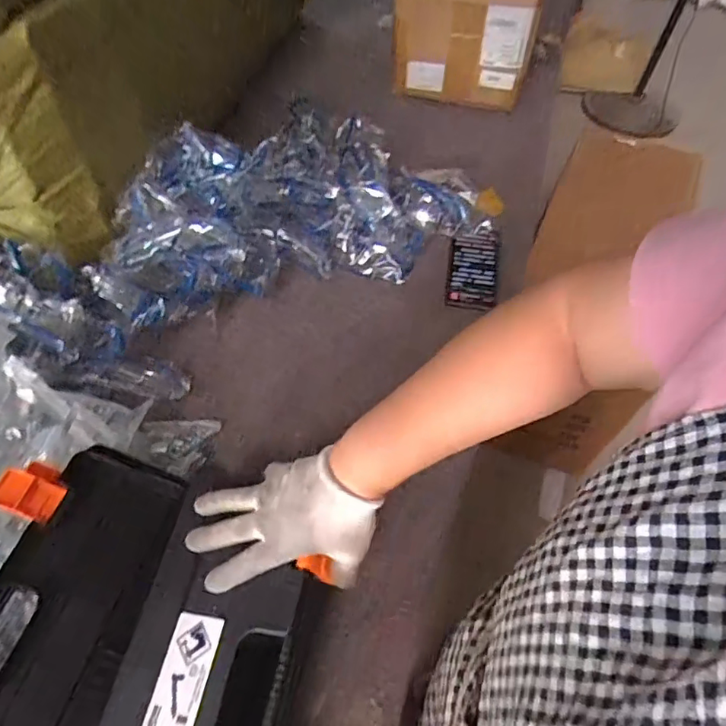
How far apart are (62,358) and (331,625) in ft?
1.443

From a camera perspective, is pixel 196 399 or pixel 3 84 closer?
pixel 3 84

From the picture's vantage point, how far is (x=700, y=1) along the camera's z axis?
1869 millimetres

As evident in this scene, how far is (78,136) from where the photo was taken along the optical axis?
1219 millimetres

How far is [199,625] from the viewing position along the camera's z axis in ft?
1.394

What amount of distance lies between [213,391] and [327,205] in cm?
33.3

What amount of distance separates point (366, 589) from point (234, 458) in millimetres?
215

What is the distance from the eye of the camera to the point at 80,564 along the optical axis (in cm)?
50.5

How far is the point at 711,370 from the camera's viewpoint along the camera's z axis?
0.229 m

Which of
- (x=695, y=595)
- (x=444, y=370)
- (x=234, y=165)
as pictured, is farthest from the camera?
(x=234, y=165)

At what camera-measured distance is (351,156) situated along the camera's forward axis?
2.853 ft

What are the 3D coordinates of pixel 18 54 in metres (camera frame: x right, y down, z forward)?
(-0.339, -0.304, 0.519)

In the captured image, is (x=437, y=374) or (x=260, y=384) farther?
(x=260, y=384)

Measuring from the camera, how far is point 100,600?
19.77 inches

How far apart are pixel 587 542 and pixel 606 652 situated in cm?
4.7

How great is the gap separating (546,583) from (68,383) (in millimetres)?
586

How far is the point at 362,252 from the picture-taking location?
79.3cm

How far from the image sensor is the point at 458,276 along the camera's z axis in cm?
78.8

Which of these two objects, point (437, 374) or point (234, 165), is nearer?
point (437, 374)

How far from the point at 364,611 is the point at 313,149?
0.673 meters

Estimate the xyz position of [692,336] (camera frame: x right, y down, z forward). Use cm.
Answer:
(17.0, -1.4, 27.2)

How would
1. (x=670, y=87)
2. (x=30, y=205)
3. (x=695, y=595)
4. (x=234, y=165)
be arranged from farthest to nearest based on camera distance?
(x=670, y=87), (x=234, y=165), (x=30, y=205), (x=695, y=595)

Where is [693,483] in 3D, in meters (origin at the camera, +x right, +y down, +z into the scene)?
(0.136, 0.049, 0.216)
